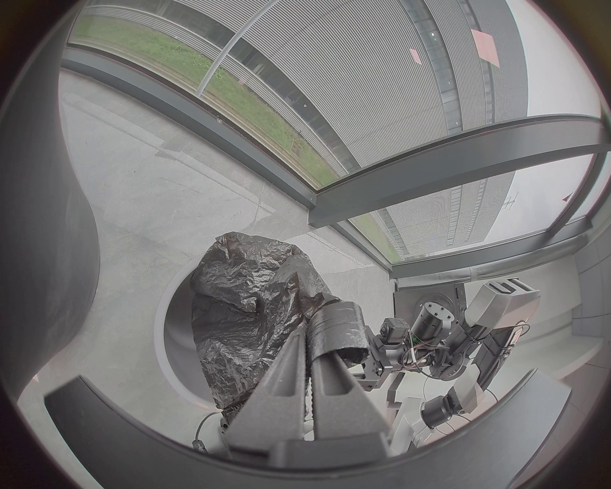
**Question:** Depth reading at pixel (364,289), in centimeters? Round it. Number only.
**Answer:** 109

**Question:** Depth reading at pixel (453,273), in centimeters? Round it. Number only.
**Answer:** 149

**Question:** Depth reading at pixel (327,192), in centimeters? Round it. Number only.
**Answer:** 69

